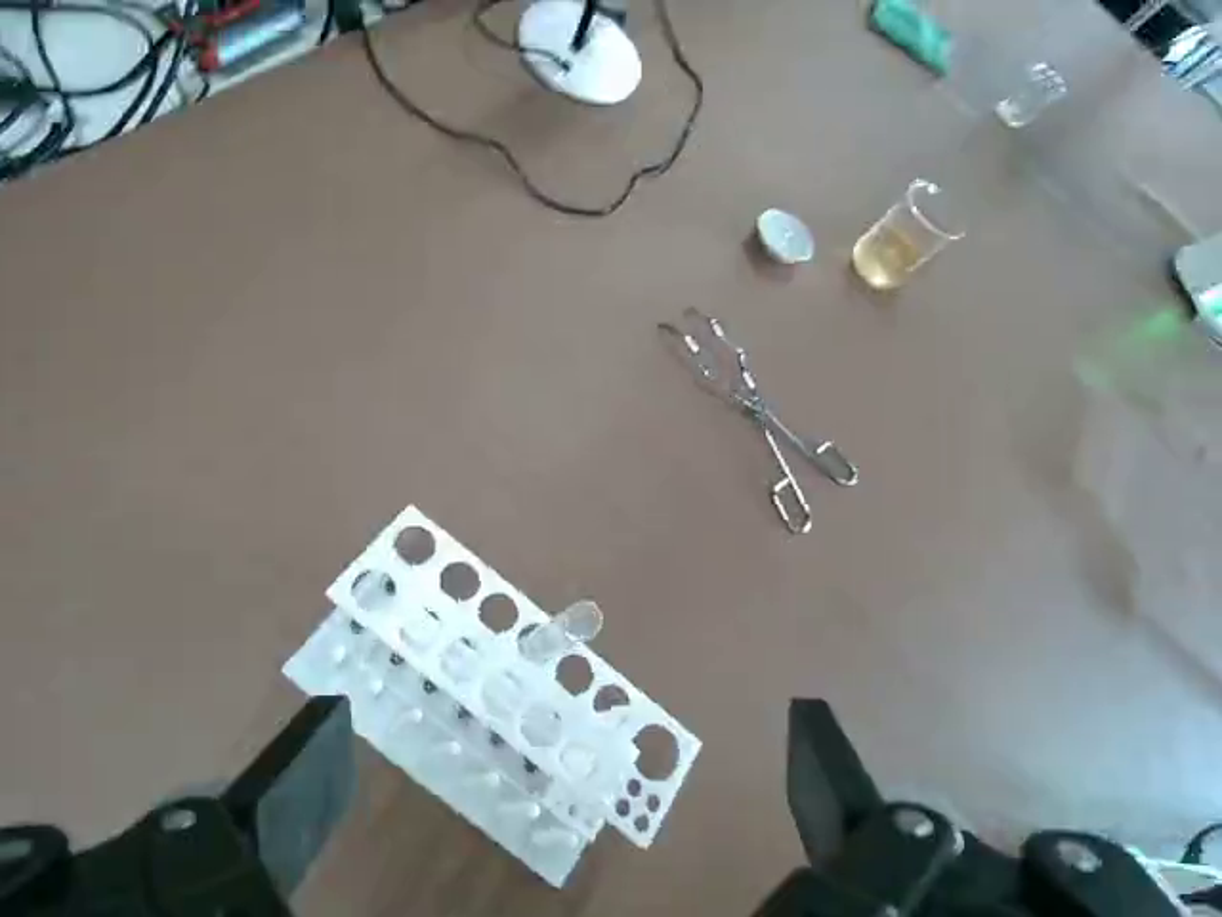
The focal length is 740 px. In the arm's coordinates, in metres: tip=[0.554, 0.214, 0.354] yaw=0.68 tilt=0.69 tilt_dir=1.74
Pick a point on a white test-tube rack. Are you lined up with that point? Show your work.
White test-tube rack: pixel (489, 696)
Going straight down, the gripper lands at: (393, 788)
Error right in the picture ≈ 0.035 m
Error up in the picture ≈ 0.043 m
Picture right, in the arm's axes = (cos(yaw), sin(yaw)) = (cos(0.68), sin(0.68)) = (0.778, 0.629)
Picture up, in the arm's axes = (-sin(yaw), cos(yaw)) = (-0.629, 0.778)
Move = error right × picture right + error up × picture up = 0.035 × (0.778, 0.629) + 0.043 × (-0.629, 0.778) = (0.000, 0.055) m
Target = tip + move = (0.554, 0.214) + (0.000, 0.055) = (0.554, 0.269) m
Length of the move = √(0.000² + 0.055²) = 0.055 m
Lined up (within 0.02 m)? 0.055 ≥ 0.02, so no
